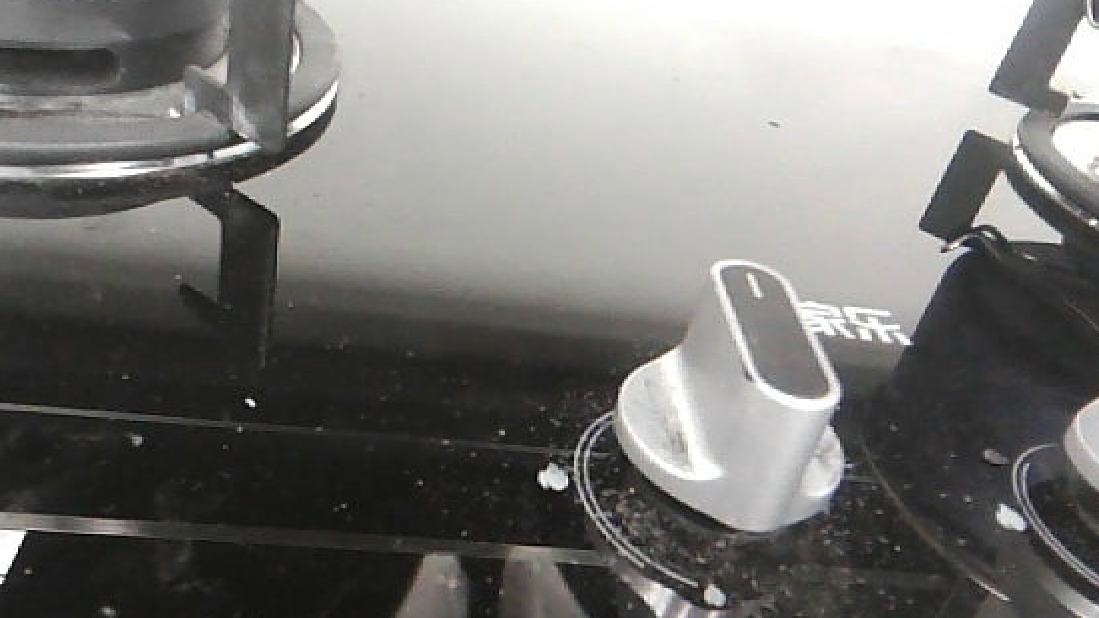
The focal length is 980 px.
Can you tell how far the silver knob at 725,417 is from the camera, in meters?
~0.170 m
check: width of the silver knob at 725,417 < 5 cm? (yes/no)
Yes
